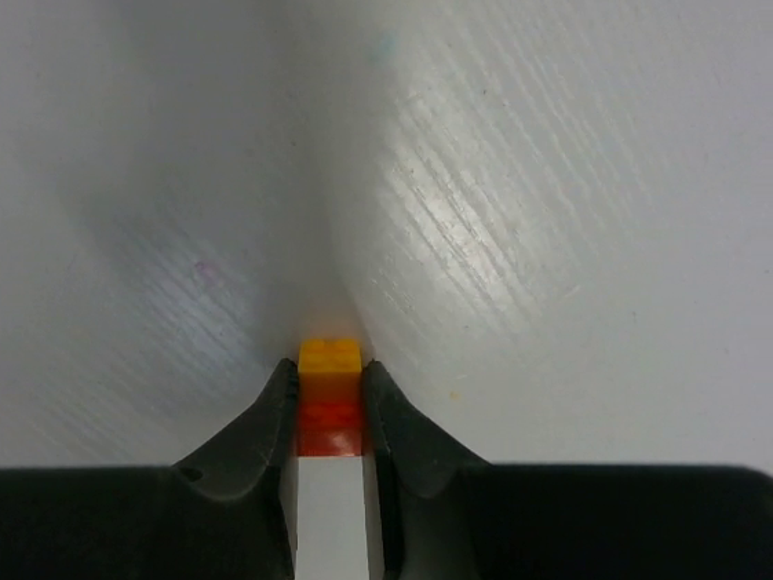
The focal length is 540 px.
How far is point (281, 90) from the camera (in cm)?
12.3
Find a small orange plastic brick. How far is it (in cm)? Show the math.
Position in the image: (330, 365)
Edge pixels: (330, 340), (330, 455)
Apparent span = 455 - 340 = 115 px
Real span ≈ 2.9 cm
Distance from the camera = focal length × real span / apparent span = 540 × 2.9 / 115 = 13.6 cm
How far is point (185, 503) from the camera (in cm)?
4.0
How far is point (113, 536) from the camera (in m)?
0.031
